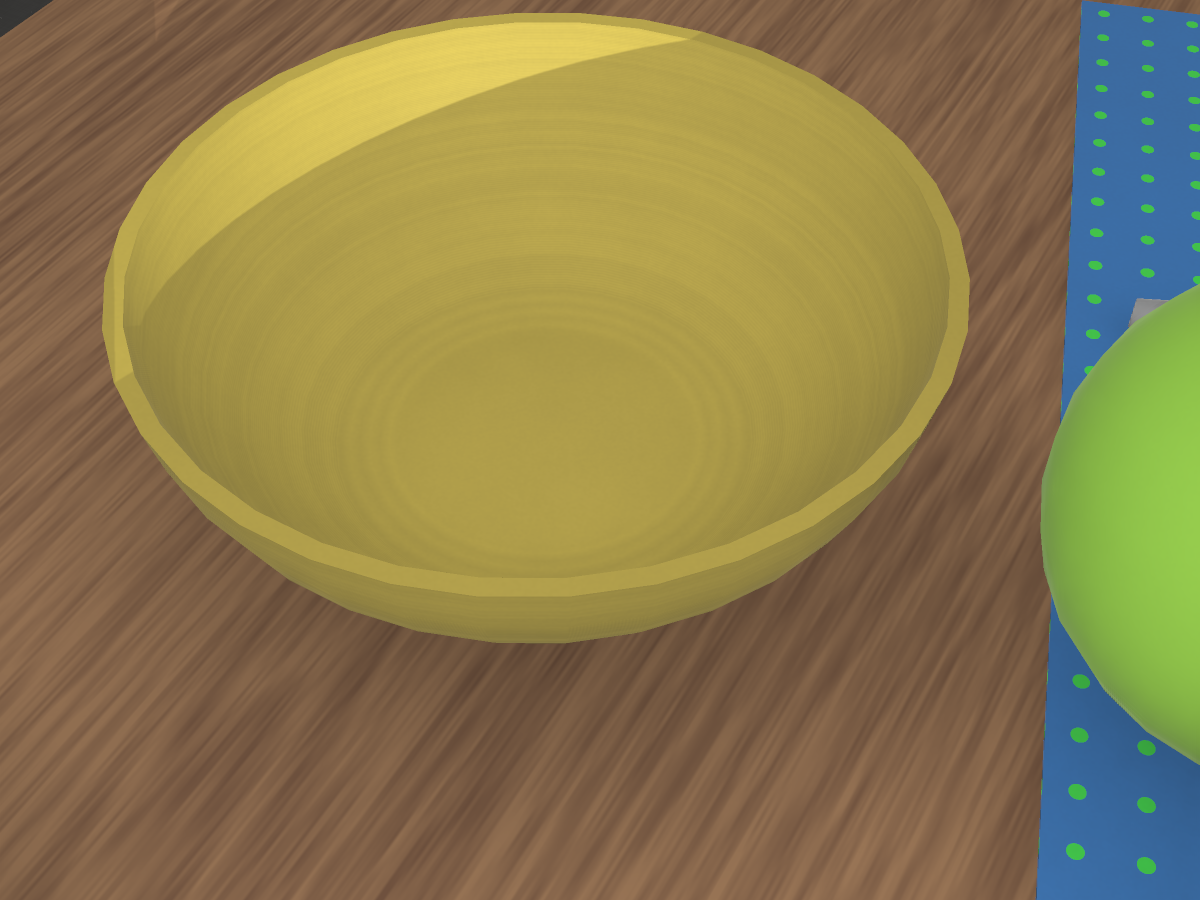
The Euclidean distance from point x=47, y=377 to the bowl seen at x=536, y=322 measures 3.5 inches.
The z-distance from the camera to the bowl seen at x=536, y=322 is 11.7 inches.
In camera coordinates, point x=1071, y=429 has a depth of 8.8 inches.
The distance between the lens and point x=385, y=559 is 10.0 inches.
Out of point x=599, y=174 and point x=875, y=468, closest to the camera is point x=875, y=468.
In camera coordinates, point x=47, y=377 has a depth of 11.5 inches.
The distance from the camera to point x=635, y=24 is 11.4 inches.
The range from the camera to point x=612, y=429 is 11.0 inches.
